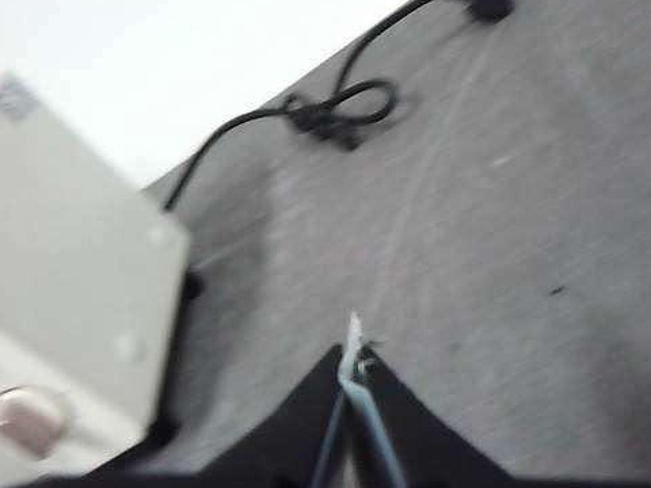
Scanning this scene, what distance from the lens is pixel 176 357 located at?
438 millimetres

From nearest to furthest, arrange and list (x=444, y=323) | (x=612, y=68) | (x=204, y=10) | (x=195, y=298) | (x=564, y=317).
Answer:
1. (x=564, y=317)
2. (x=444, y=323)
3. (x=612, y=68)
4. (x=195, y=298)
5. (x=204, y=10)

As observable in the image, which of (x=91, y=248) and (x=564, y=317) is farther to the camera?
(x=91, y=248)

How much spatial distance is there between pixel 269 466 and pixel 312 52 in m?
0.711

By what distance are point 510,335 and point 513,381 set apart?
2.5 cm

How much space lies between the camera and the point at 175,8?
70.4 centimetres

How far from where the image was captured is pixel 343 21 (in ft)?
2.370

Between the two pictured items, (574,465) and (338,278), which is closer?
(574,465)

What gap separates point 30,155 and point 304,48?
1.401 ft

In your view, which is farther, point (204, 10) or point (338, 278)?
point (204, 10)

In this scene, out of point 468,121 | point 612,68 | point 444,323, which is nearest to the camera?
point 444,323

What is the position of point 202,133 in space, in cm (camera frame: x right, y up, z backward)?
(-15.8, 14.3, -79.5)

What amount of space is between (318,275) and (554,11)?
27.9 cm

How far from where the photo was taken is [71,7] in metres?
0.699

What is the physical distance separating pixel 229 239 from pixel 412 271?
9.00 inches

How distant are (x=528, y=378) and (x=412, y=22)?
0.490m

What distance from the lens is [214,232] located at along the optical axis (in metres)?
0.563

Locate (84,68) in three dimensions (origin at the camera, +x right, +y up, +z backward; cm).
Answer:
(-28.4, 20.8, -73.9)

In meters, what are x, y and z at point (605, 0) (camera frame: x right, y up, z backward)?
(0.201, 0.175, -0.431)

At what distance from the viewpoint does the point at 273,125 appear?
0.677m

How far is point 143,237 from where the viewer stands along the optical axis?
1.458ft

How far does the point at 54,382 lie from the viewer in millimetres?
308

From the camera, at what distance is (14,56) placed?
0.727 meters
